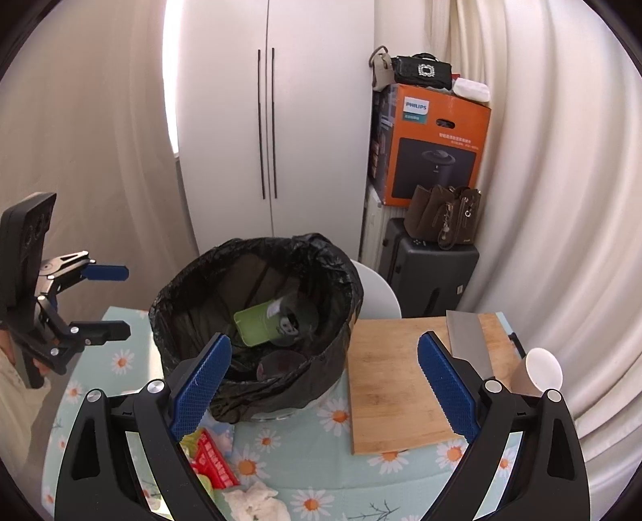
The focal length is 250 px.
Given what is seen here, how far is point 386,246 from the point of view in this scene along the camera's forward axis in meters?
1.123

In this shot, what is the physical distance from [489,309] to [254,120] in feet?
4.444

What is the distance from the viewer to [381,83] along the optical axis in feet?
2.792

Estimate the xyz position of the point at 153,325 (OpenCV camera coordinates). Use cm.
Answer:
(-18.0, 6.8, 21.6)

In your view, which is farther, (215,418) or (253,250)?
(253,250)

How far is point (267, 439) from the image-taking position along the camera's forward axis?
0.285 m

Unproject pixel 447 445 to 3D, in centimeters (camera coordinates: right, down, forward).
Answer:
(19.3, 28.0, 26.4)

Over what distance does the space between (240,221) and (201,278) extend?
1078 mm

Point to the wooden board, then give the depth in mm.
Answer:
(391, 387), 345 mm

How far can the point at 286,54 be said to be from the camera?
0.843 meters

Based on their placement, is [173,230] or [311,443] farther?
[173,230]

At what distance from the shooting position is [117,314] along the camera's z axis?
44.9cm

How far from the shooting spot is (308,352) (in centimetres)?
38.9

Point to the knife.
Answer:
[470,342]

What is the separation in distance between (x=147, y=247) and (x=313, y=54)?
114.9 centimetres

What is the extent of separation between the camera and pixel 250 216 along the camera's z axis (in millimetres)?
1336

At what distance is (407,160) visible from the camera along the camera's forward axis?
0.904 meters

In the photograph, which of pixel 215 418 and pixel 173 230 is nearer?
pixel 215 418

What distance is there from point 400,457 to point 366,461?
0.051 meters
